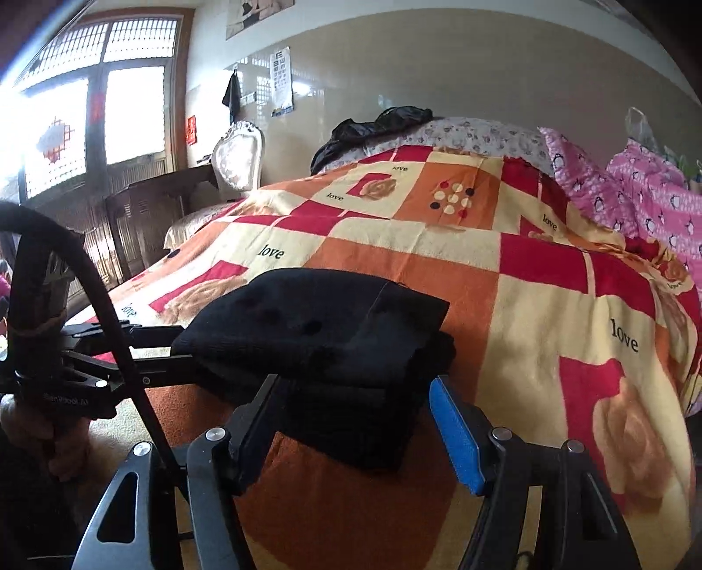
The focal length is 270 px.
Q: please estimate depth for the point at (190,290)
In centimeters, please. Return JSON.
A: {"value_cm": 36}
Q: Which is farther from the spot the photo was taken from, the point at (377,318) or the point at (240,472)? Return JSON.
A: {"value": "point at (377,318)"}
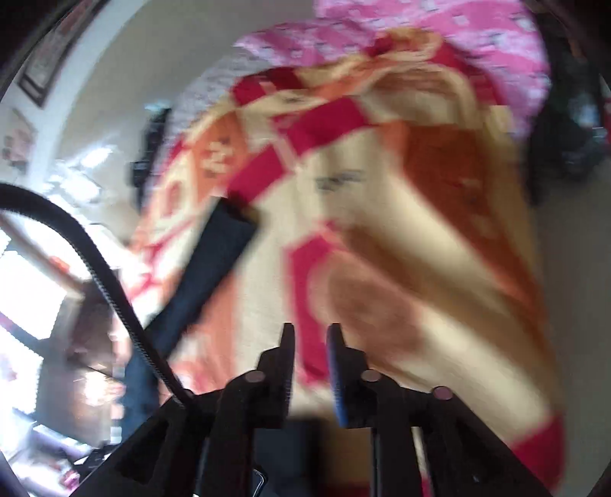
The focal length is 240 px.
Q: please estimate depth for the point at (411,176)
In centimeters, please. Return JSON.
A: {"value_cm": 20}
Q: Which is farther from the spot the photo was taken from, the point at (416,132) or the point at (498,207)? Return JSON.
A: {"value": "point at (416,132)"}
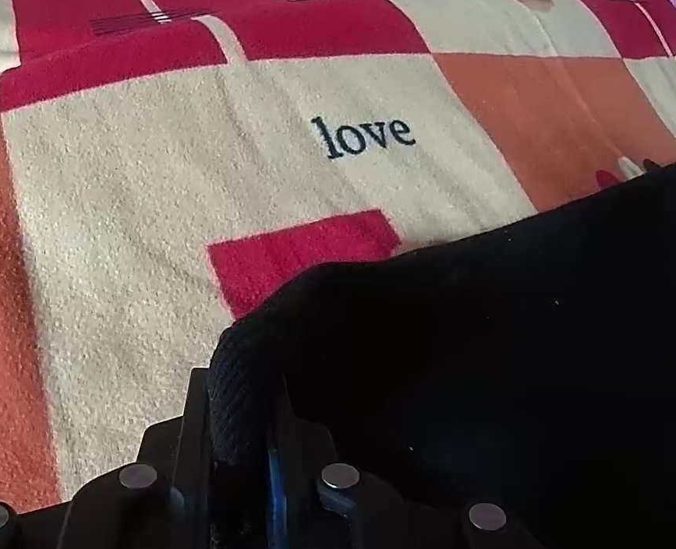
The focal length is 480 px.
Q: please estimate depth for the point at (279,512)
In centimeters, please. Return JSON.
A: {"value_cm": 7}
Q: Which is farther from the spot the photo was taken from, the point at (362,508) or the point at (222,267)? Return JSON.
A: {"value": "point at (222,267)"}
